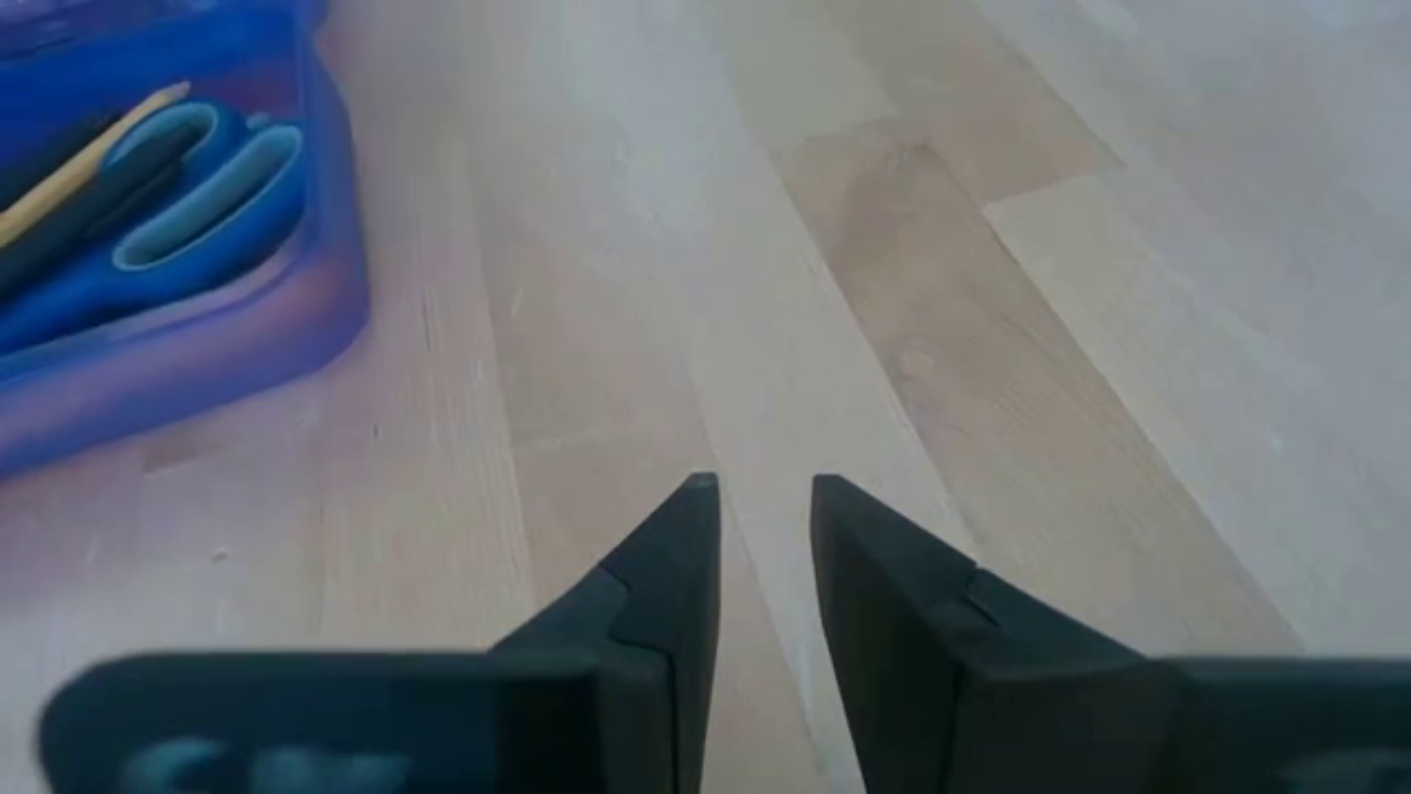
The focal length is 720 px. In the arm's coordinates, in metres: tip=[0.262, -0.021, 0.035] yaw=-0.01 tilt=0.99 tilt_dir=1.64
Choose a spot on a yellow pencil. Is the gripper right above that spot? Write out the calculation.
Yellow pencil: pixel (67, 179)
Spot straight below the gripper: (784, 625)
Error right in the image ≈ -0.196 m
Error up in the image ≈ 0.121 m
Image right, in the arm's axes = (cos(yaw), sin(yaw)) = (cos(-0.01), sin(-0.01)) = (1.000, -0.010)
Image up, in the arm's axes = (-sin(yaw), cos(yaw)) = (0.010, 1.000)
Move = error right * image right + error up * image up = -0.196 * (1.000, -0.010) + 0.121 * (0.010, 1.000) = (-0.195, 0.123) m
Goal = tip + move = (0.262, -0.021) + (-0.195, 0.123) = (0.067, 0.102) m
Length of the move = sqrt((-0.195)^2 + 0.123^2) = 0.231 m
Lined up (within 0.02 m)? 0.231 >= 0.02, so no
